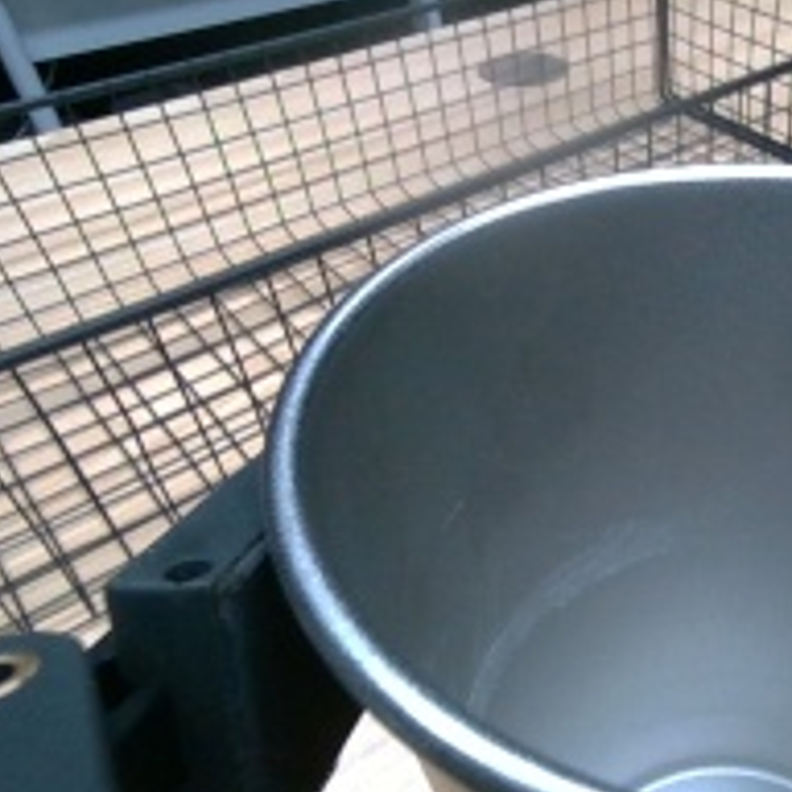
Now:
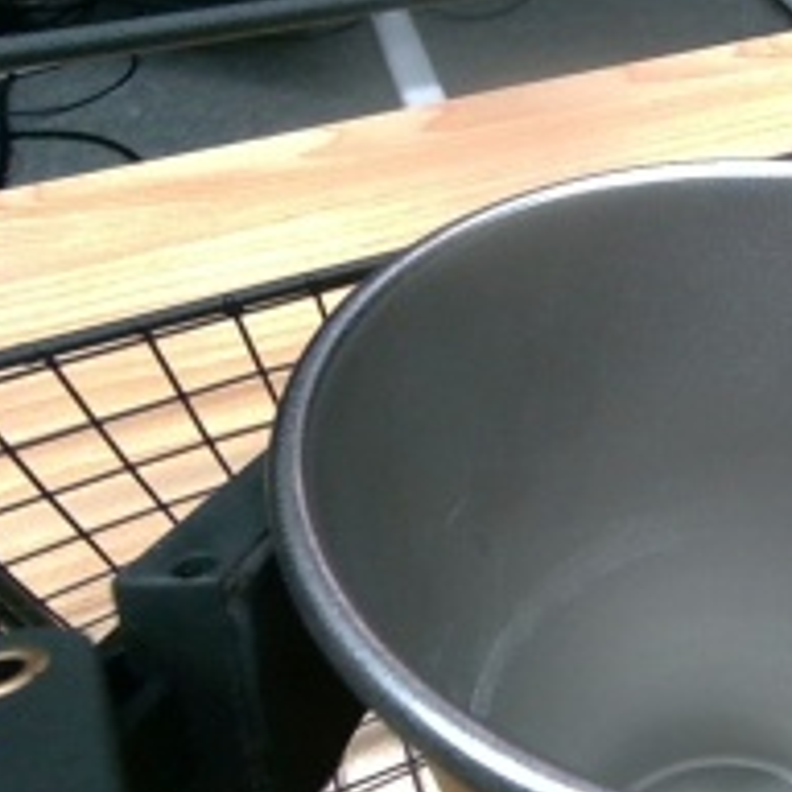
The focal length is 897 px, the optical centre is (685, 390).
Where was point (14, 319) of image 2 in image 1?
out of view
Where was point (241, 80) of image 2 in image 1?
out of view
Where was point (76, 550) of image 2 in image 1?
out of view
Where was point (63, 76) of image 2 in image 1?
out of view
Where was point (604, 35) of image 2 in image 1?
hidden
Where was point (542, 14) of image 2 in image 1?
hidden
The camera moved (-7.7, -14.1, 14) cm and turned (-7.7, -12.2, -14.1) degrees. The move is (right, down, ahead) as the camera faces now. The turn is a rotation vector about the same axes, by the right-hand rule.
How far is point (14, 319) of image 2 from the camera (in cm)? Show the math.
In image 1: out of view, so can't triangulate
Depth ≈ 23.6 cm
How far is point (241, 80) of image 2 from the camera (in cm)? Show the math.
In image 1: out of view, so can't triangulate
Depth ≈ 150.0 cm
